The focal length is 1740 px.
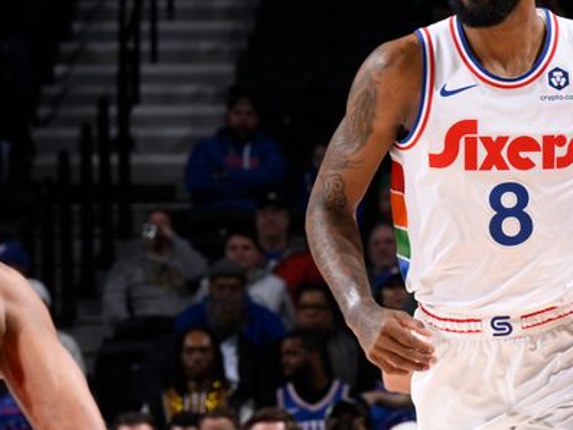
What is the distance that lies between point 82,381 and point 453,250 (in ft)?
5.16

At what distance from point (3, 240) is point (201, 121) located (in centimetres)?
210

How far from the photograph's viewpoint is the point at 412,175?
15.9 ft

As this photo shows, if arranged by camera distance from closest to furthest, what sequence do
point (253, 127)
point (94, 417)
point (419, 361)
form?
1. point (94, 417)
2. point (419, 361)
3. point (253, 127)

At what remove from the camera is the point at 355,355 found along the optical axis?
10560 millimetres

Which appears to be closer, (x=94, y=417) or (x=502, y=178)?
(x=94, y=417)

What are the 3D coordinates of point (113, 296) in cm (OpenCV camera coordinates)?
(-116, 55, 1180)

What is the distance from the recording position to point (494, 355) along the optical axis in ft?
15.5

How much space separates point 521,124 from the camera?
471 centimetres

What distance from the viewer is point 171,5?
14.9 metres

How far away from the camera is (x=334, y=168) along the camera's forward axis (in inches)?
192

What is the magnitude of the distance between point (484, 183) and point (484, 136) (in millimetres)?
129

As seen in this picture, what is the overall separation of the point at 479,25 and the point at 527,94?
24 centimetres

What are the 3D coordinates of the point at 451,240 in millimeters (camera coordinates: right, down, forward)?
(452, 69, 4777)

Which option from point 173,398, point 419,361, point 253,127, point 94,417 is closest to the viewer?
point 94,417

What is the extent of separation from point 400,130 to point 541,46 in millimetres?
458

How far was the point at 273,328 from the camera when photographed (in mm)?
10775

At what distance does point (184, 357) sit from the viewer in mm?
10220

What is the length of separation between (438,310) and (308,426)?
5.27 metres

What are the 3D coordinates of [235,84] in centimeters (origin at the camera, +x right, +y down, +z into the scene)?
(-39, -101, 1359)

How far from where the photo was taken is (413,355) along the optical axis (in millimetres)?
4366

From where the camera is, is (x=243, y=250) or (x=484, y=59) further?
(x=243, y=250)

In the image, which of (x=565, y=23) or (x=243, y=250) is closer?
(x=565, y=23)
